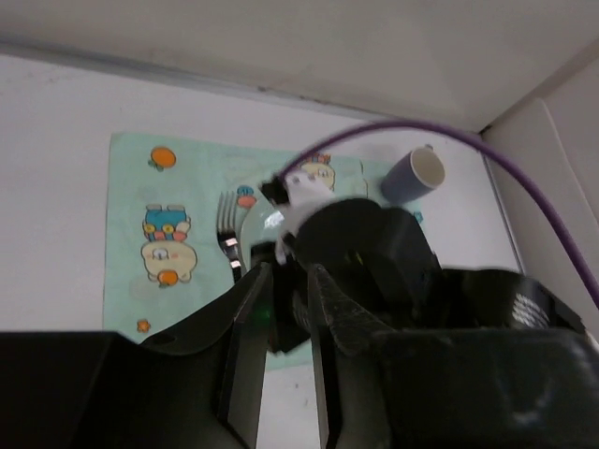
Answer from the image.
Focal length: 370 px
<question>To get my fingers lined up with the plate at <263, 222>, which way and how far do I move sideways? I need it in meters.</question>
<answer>Probably 0.054 meters to the left.</answer>
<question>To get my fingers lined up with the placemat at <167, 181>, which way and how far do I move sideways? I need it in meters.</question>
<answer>Probably 0.194 meters to the left.</answer>
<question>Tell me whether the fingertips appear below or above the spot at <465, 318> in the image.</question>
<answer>In the image, the fingertips are above the spot at <465, 318>.</answer>
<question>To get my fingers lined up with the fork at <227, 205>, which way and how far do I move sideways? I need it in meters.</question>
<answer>Probably 0.108 meters to the left.</answer>
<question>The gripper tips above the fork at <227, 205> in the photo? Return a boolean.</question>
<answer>False.</answer>
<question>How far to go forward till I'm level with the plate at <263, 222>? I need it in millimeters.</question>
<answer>Around 291 millimeters forward.</answer>
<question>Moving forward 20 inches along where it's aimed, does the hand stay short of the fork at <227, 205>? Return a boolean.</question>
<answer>False</answer>
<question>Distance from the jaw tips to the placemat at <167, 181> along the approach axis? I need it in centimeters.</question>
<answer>Estimated 31.6 centimeters.</answer>
